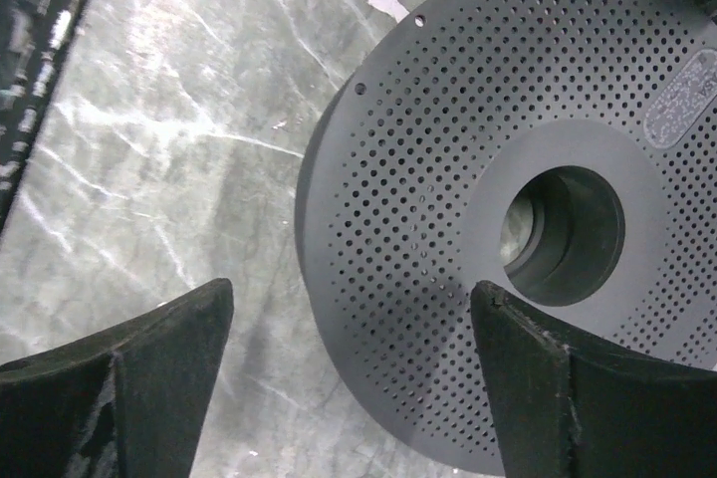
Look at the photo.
I want to know the distance between the gripper fingertips and the black round two-flanged plastic spool at (569, 104). Use millimeters. No need to be exact. Digits only.

103

